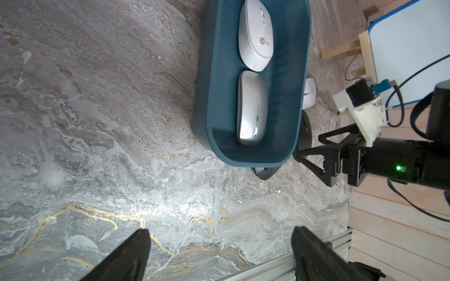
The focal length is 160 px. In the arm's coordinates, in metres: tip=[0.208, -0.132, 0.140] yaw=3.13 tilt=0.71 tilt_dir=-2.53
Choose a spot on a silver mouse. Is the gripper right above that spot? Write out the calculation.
Silver mouse: pixel (252, 90)
Where the gripper would land: (163, 179)
Error right in the picture ≈ 0.124 m
Error up in the picture ≈ 0.113 m
Picture right, in the arm's axes = (cos(yaw), sin(yaw)) = (cos(3.13), sin(3.13)) = (-1.000, 0.012)
Picture up, in the arm's axes = (-sin(yaw), cos(yaw)) = (-0.012, -1.000)
Move = error right * picture right + error up * picture up = 0.124 * (-1.000, 0.012) + 0.113 * (-0.012, -1.000) = (-0.125, -0.112) m
Goal = tip + move = (0.208, -0.132) + (-0.125, -0.112) = (0.083, -0.244) m
Distance to move = sqrt((-0.125)^2 + (-0.112)^2) = 0.168 m
Lined up (within 0.02 m)? 0.168 >= 0.02, so no
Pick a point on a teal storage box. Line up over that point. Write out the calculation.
Teal storage box: pixel (221, 64)
Where the gripper would land: (163, 179)
Error right in the picture ≈ 0.082 m
Error up in the picture ≈ 0.145 m
Picture right, in the arm's axes = (cos(yaw), sin(yaw)) = (cos(3.13), sin(3.13)) = (-1.000, 0.012)
Picture up, in the arm's axes = (-sin(yaw), cos(yaw)) = (-0.012, -1.000)
Move = error right * picture right + error up * picture up = 0.082 * (-1.000, 0.012) + 0.145 * (-0.012, -1.000) = (-0.084, -0.144) m
Goal = tip + move = (0.208, -0.132) + (-0.084, -0.144) = (0.124, -0.276) m
Distance to move = sqrt((-0.084)^2 + (-0.144)^2) = 0.167 m
Lined up to begin with (within 0.02 m)? 0.167 >= 0.02, so no
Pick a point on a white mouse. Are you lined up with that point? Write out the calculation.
White mouse: pixel (255, 22)
Where the gripper would land: (163, 179)
Error right in the picture ≈ 0.119 m
Error up in the picture ≈ 0.196 m
Picture right, in the arm's axes = (cos(yaw), sin(yaw)) = (cos(3.13), sin(3.13)) = (-1.000, 0.012)
Picture up, in the arm's axes = (-sin(yaw), cos(yaw)) = (-0.012, -1.000)
Move = error right * picture right + error up * picture up = 0.119 * (-1.000, 0.012) + 0.196 * (-0.012, -1.000) = (-0.121, -0.195) m
Goal = tip + move = (0.208, -0.132) + (-0.121, -0.195) = (0.087, -0.327) m
Distance to move = sqrt((-0.121)^2 + (-0.195)^2) = 0.229 m
Lined up (within 0.02 m)? 0.229 >= 0.02, so no
